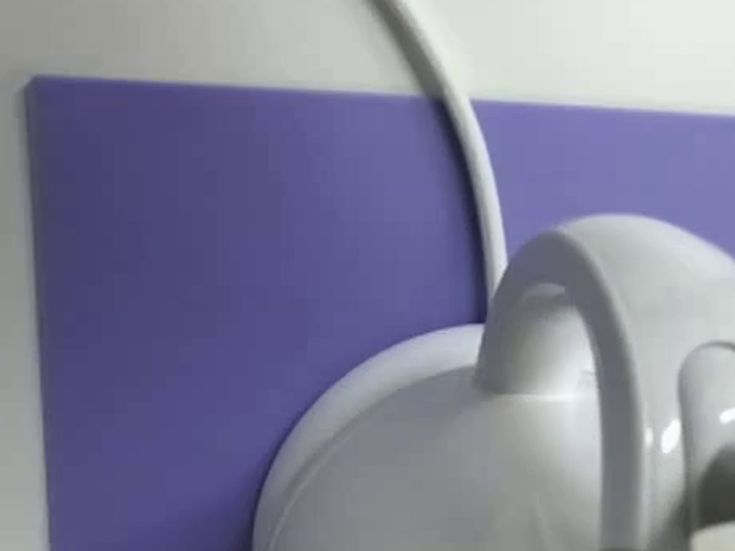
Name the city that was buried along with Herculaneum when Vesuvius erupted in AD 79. Pompeii
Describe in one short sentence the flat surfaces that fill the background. A purple rectangular panel or mat lies against a pale, plain surface.
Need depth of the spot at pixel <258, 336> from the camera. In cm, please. Approx. 33.6 centimetres
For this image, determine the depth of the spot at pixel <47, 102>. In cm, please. Approx. 32.2 centimetres
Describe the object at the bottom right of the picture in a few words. a glossy, rounded object with a looped handle
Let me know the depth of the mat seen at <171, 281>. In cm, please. Approx. 33.2 centimetres
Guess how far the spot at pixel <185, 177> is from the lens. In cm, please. Approx. 32.8 centimetres
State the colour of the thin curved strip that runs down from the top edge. white
